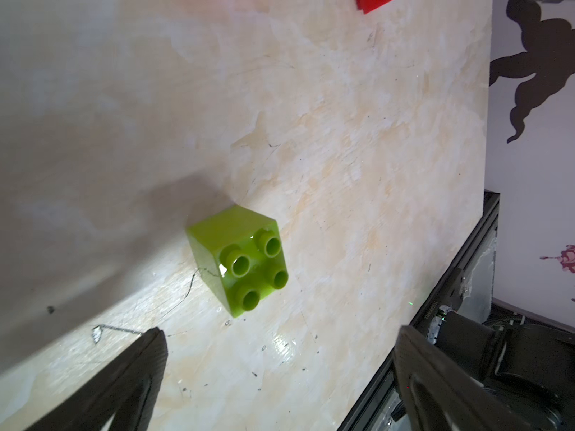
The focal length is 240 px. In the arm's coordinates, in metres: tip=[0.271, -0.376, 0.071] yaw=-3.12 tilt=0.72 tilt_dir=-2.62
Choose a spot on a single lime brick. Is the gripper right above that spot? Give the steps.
Single lime brick: pixel (239, 258)
Where the gripper would land: (216, 286)
Offset right in the image ≈ -0.006 m (as if seen from straight overhead; perspective puts the point's pixel right of the landing spot)
Offset up in the image ≈ 0.029 m
Image right, in the arm's axes = (cos(yaw), sin(yaw)) = (cos(-3.12), sin(-3.12)) = (-1.000, -0.022)
Image up, in the arm's axes = (-sin(yaw), cos(yaw)) = (0.022, -1.000)
Move = offset right · image right + offset up · image up = -0.006 · (-1.000, -0.022) + 0.029 · (0.022, -1.000) = (0.007, -0.029) m
Goal = tip + move = (0.271, -0.376) + (0.007, -0.029) = (0.278, -0.405) m
Length of the move = √(0.007² + (-0.029)²) = 0.030 m
Lined up (within 0.02 m)? 0.030 ≥ 0.02, so no
